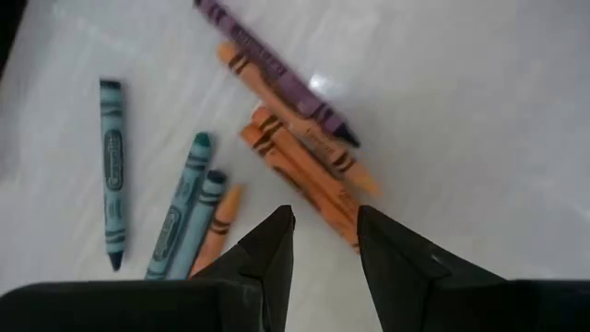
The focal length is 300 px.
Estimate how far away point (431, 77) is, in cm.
12.0
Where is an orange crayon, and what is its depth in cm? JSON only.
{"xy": [328, 148], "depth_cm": 11.8}
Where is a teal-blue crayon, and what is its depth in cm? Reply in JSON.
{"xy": [214, 183], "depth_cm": 13.0}
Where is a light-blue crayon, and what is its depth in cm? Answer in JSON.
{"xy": [112, 95], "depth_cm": 13.3}
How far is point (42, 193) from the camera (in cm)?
14.6
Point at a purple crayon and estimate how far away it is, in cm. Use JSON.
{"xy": [314, 109], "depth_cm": 11.8}
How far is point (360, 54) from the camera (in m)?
0.122
